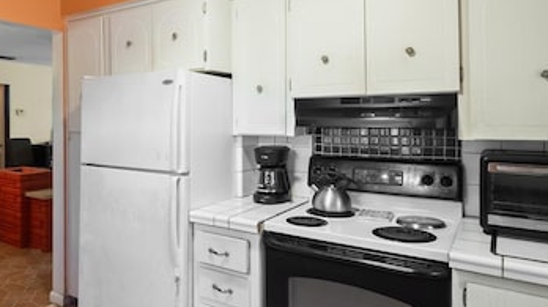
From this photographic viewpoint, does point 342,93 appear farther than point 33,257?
No

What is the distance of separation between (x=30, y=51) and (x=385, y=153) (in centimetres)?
585

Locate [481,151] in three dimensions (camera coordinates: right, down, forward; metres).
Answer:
(0.97, 0.00, 2.32)

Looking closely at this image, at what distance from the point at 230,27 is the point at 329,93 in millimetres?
757

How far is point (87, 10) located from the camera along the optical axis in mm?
2951

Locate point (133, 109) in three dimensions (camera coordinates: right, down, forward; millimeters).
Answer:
(-777, -242, 2305)

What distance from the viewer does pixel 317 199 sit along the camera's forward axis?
237 centimetres

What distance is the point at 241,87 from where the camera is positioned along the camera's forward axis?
2563mm

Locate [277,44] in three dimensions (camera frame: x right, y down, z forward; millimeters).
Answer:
(2, -588, 2453)

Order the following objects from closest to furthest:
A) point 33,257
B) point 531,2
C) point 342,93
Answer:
1. point 531,2
2. point 342,93
3. point 33,257

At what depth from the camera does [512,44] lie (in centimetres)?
196

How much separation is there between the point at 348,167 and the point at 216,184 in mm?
745

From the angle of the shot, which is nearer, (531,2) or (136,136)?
(531,2)

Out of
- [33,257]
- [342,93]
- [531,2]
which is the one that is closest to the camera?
[531,2]

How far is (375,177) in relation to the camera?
249cm

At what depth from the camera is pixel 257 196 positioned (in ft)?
8.32

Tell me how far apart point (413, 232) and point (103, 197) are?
1632 millimetres

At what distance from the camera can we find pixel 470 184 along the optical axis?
92.4 inches

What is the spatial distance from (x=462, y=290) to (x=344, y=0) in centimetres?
142

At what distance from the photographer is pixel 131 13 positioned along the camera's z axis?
275 centimetres

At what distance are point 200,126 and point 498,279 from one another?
1456mm

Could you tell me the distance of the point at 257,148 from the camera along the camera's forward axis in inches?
101

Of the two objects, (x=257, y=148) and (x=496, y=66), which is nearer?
(x=496, y=66)
